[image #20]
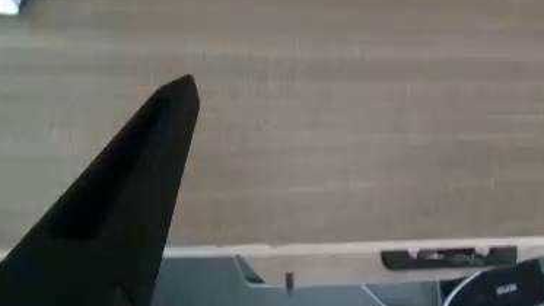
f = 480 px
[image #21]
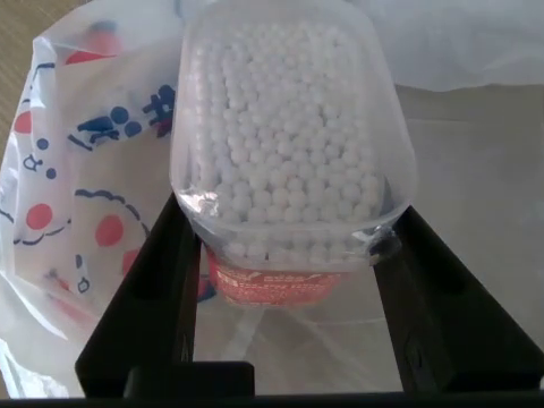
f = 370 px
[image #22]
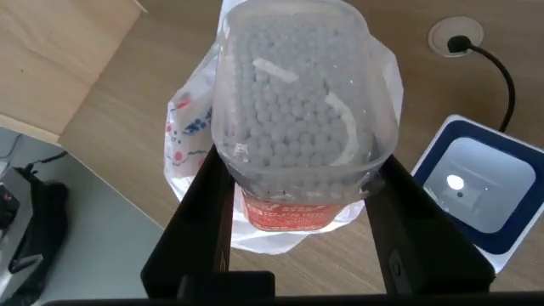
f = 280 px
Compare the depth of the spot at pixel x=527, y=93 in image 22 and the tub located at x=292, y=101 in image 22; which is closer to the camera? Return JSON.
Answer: {"value": "tub located at x=292, y=101 in image 22"}
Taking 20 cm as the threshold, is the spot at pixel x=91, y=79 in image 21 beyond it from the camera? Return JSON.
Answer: {"value": false}
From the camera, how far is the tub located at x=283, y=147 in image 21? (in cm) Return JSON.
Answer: {"value_cm": 8.7}
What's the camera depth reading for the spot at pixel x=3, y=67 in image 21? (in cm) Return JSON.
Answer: {"value_cm": 23.0}
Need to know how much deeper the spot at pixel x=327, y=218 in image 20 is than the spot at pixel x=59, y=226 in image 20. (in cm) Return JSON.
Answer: {"value_cm": 19.1}
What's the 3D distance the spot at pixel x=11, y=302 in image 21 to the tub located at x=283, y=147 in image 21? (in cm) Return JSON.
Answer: {"value_cm": 12.6}
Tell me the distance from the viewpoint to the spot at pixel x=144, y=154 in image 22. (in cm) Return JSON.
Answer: {"value_cm": 46.6}
